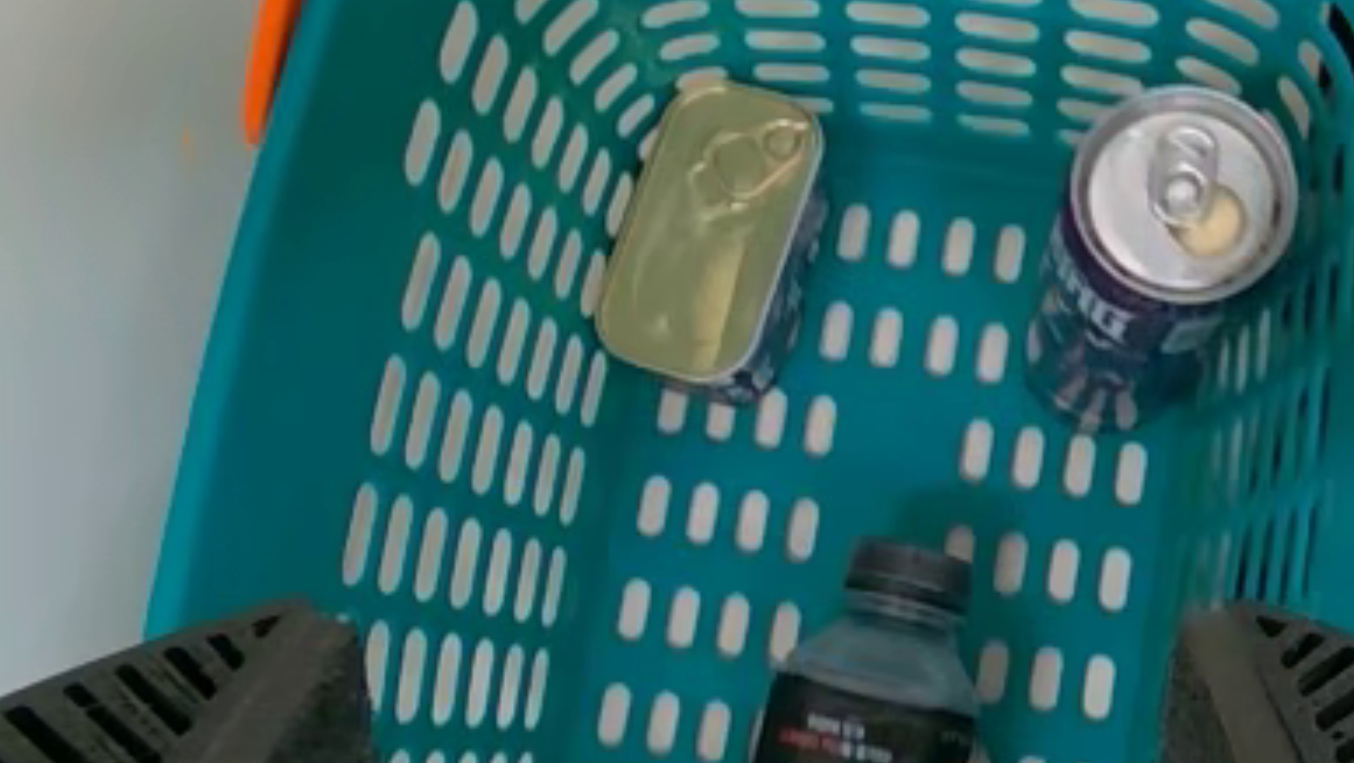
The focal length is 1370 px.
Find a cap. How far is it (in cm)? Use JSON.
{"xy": [886, 568], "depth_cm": 42.1}
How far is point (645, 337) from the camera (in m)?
0.444
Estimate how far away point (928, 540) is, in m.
0.476
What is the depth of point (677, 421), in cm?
49.1
